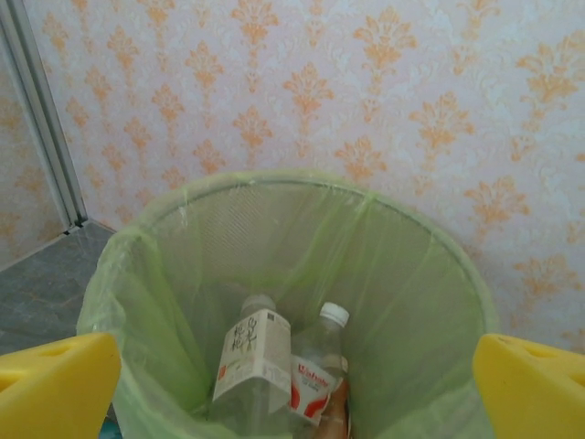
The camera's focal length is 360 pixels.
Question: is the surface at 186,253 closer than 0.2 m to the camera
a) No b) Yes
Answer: a

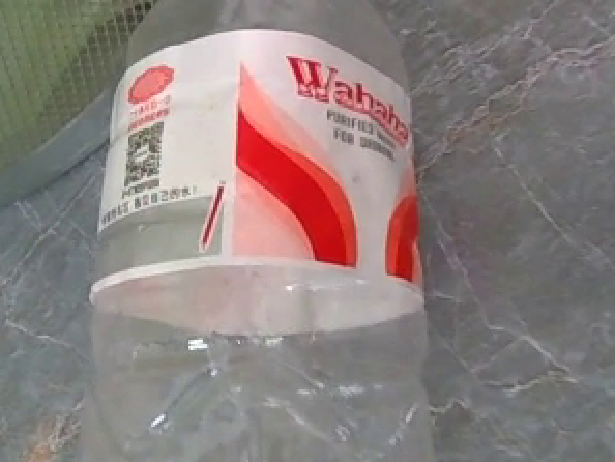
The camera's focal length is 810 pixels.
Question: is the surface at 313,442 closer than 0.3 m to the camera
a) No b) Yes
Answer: b

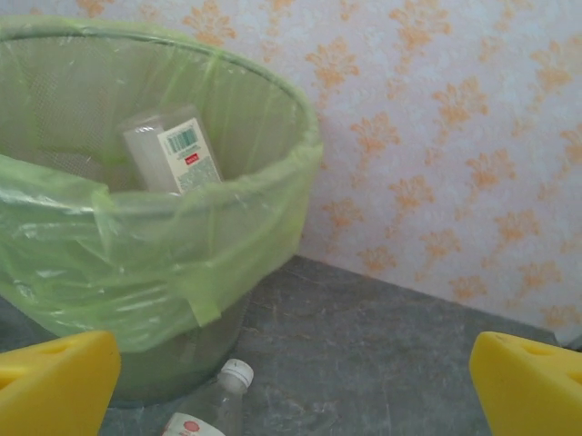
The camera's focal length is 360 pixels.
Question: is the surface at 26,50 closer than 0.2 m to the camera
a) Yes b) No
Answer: b

